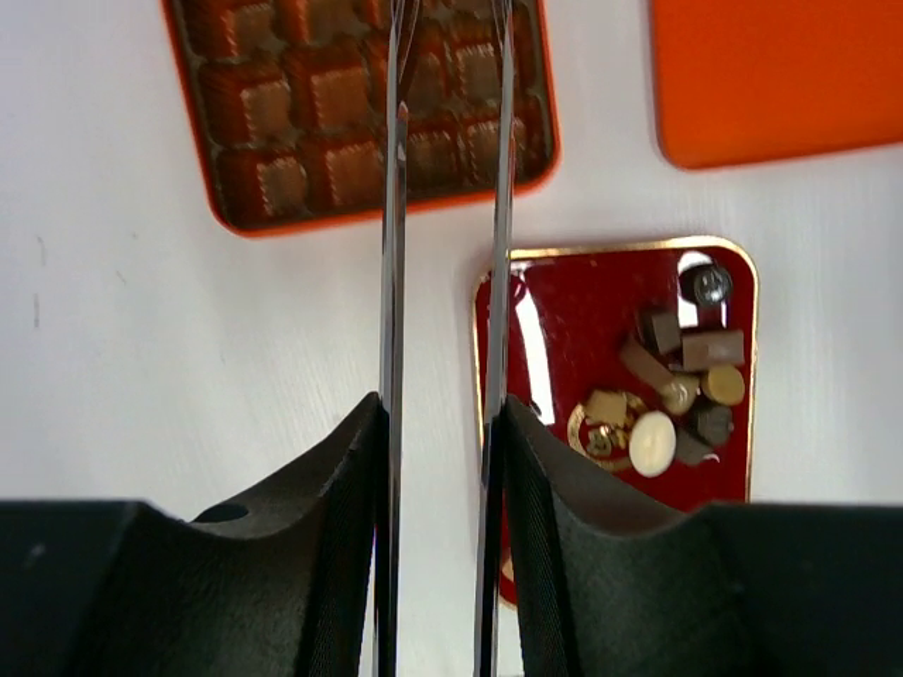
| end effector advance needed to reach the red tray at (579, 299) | 15.5 cm |
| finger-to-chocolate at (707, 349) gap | 23.5 cm |
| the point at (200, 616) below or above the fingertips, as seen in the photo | below |
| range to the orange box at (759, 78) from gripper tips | 29.1 cm |
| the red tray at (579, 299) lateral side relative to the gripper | right |
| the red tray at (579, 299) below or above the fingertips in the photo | above |
